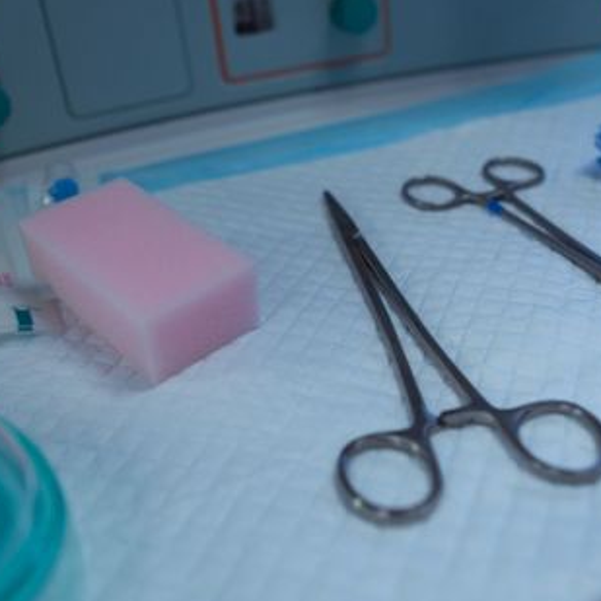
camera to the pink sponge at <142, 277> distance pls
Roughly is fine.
about 0.45 m

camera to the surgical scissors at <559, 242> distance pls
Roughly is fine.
about 0.50 m

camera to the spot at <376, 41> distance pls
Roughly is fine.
about 0.64 m

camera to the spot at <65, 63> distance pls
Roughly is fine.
about 0.58 m

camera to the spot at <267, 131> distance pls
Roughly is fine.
about 0.64 m

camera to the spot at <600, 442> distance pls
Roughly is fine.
about 0.40 m

